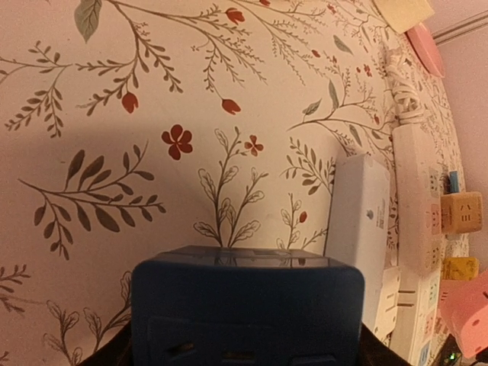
(1) How far does the socket sit from the gripper fingertips in cm?
Solution: roughly 22.4 cm
(2) side-to-side offset of the cube from fingertips
Report lengths in cm.
Solution: right 29.9 cm
(3) How far ahead, along the approach direction, is the cube from the gripper fingers in cm?
Solution: roughly 15.7 cm
